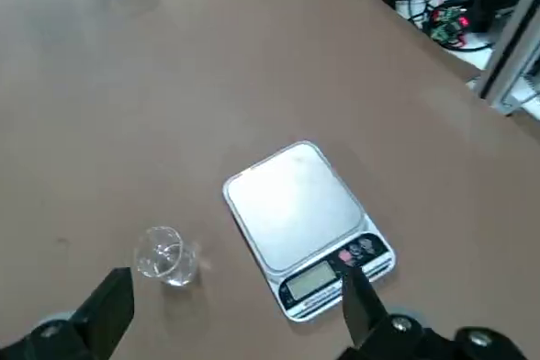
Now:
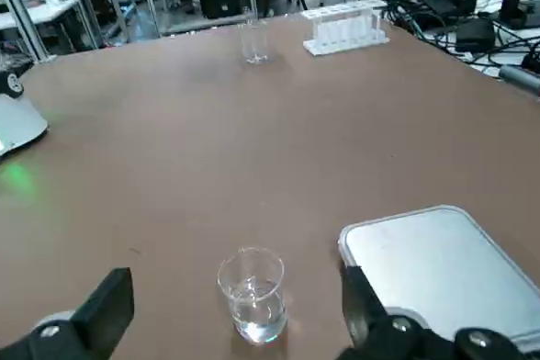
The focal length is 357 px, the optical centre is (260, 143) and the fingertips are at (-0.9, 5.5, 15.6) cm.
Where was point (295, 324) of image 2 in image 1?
[204, 263]
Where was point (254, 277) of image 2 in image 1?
[160, 245]
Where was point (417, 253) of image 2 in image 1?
[280, 193]
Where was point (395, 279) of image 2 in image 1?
[266, 218]
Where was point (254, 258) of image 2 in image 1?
[157, 235]
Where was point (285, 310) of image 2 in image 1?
[195, 255]
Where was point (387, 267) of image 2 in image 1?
[259, 209]
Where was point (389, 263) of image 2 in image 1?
[261, 205]
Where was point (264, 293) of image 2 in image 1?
[174, 257]
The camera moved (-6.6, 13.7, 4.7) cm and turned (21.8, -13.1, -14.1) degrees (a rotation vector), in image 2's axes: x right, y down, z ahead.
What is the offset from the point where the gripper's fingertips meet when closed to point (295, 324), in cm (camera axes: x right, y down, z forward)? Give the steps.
Same point in image 1: (204, 263)
Lens distortion: small
Without the rotation = (204, 263) rotated by (-21.8, 13.1, 14.1) degrees = (231, 428)
Parallax in y = 428 − 324 = 104 px
Pixels from centre = 428 − 143 = 285 px
Depth = (focal length × move down − pixels from centre × move ahead) ÷ parallax = (357 × 13.7 − 285 × 4.7) ÷ 104 = (4890.9 − 1339.5) ÷ 104 = 3551.4 ÷ 104 = 34.1 cm
Right of the camera = (x − centre x) × depth ÷ focal length = (295 − 260) × 34.1 ÷ 357 = 3.3 cm
Down from the camera = (y − centre y) × depth ÷ focal length = (324 − 143) × 34.1 ÷ 357 = 17.3 cm
Offset = (right, down, depth) − fingertips = (3.3, 17.3, 34.1) − (-0.9, 5.5, 15.6) = (4.2, 11.8, 18.5) cm
Between the fingers? no
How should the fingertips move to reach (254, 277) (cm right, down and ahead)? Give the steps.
Same point in image 1: (160, 245)
Lens distortion: small
Without the rotation = (160, 245) rotated by (-21.8, 13.1, 14.1) degrees = (191, 384)
Parallax in y = 384 − 277 = 107 px
Pixels from centre = 384 − 143 = 241 px
Depth = (focal length × move down − pixels from centre × move ahead) ÷ parallax = (357 × 13.7 − 241 × 4.7) ÷ 107 = (4890.9 − 1132.7) ÷ 107 = 3758.2 ÷ 107 = 35.1 cm
Right of the camera = (x − centre x) × depth ÷ focal length = (254 − 260) × 35.1 ÷ 357 = -0.6 cm
Down from the camera = (y − centre y) × depth ÷ focal length = (277 − 143) × 35.1 ÷ 357 = 13.2 cm
Offset = (right, down, depth) − fingertips = (-0.6, 13.2, 35.1) − (-0.9, 5.5, 15.6) = (0.3, 7.7, 19.5) cm
Between the fingers? no
